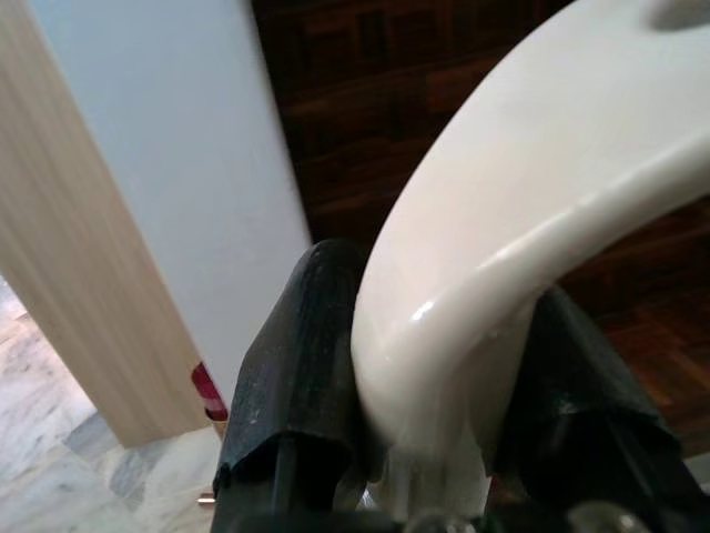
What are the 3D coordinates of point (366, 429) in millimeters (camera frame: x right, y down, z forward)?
(2, 25, 66)

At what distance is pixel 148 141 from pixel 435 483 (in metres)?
0.330

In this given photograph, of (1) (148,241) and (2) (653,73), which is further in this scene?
(1) (148,241)

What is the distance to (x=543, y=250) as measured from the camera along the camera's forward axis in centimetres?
6.8

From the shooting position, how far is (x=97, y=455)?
1.114 m

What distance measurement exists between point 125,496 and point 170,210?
921 millimetres

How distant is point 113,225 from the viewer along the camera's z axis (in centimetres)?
84.9

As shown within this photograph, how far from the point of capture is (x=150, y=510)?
94.5 cm

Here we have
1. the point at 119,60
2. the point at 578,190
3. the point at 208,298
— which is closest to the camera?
the point at 578,190

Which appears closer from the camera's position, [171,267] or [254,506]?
[254,506]

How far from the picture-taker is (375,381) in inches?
2.47

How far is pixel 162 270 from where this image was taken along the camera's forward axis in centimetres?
38.4

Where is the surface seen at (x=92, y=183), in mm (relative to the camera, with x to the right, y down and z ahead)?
(-483, -140, 819)

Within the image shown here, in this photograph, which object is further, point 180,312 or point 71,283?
point 71,283

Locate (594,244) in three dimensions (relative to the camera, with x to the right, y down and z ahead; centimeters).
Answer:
(3.6, -0.2, 6.7)

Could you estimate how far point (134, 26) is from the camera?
0.290m

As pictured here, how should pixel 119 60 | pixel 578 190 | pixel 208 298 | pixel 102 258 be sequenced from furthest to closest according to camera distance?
pixel 102 258 > pixel 208 298 > pixel 119 60 > pixel 578 190

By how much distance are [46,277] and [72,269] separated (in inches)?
2.15

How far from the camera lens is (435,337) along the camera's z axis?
7.3cm

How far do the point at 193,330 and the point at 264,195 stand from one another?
15.4 centimetres

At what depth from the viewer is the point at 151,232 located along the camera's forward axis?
14.36 inches

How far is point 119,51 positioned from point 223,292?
0.202m

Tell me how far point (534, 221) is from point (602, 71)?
0.088ft
